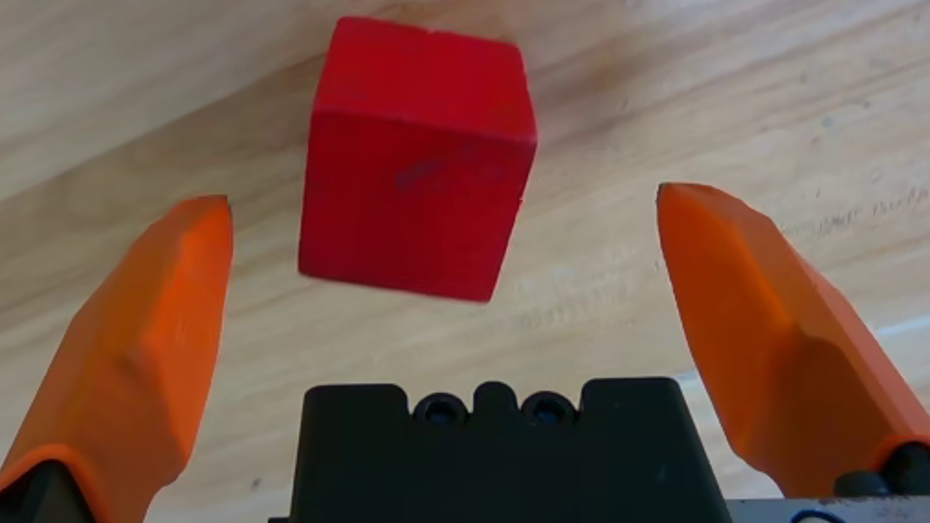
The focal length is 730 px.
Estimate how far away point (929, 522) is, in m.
0.071
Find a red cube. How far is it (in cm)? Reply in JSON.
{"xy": [417, 156], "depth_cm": 12.7}
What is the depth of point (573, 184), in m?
0.177
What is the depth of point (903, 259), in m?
0.186
